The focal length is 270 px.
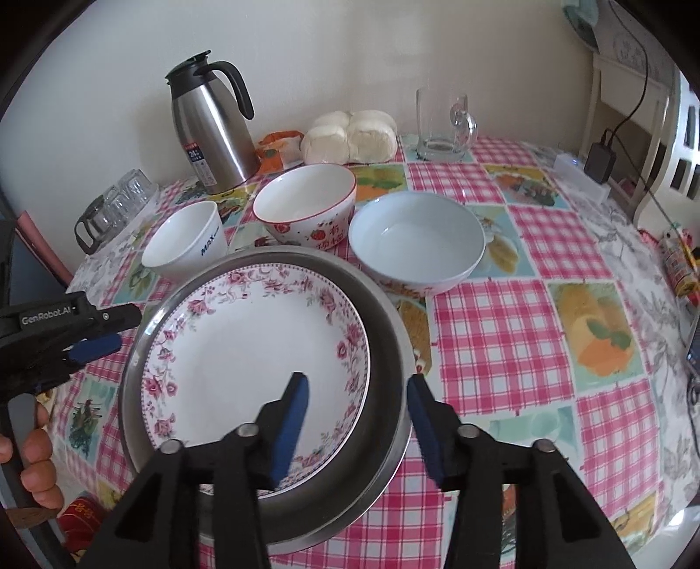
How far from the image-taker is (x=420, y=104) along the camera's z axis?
31.0cm

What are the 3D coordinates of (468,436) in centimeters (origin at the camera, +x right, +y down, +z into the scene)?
(3.5, 4.0, 7.1)

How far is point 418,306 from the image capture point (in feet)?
0.770

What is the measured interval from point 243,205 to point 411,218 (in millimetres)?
277

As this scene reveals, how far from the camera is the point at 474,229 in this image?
21.0 cm

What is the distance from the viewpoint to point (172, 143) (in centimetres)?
46.9

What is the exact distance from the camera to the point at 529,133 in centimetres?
41.3

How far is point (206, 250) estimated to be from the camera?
10.47 inches

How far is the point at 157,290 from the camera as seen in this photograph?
30.9 cm

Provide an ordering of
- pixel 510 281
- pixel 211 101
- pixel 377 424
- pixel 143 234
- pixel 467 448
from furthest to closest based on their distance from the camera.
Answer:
pixel 143 234 > pixel 211 101 > pixel 510 281 > pixel 377 424 > pixel 467 448

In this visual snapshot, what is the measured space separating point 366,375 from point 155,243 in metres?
0.324

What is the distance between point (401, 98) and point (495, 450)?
0.585 m

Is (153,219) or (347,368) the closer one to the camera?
(347,368)

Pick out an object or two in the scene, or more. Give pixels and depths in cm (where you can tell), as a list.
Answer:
- pale blue bowl (416, 236): 24.3 cm
- steel thermos jug (210, 127): 32.5 cm
- wide steel basin (389, 342): 16.7 cm
- strawberry bowl (306, 205): 31.6 cm
- pink-flowered plate (245, 342): 21.7 cm
- glass mug (442, 127)

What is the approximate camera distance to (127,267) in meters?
0.363

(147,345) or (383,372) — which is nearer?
(383,372)

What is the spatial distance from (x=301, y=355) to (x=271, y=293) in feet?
0.194

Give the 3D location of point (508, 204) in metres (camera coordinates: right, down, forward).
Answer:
(0.201, -0.137, 0.292)
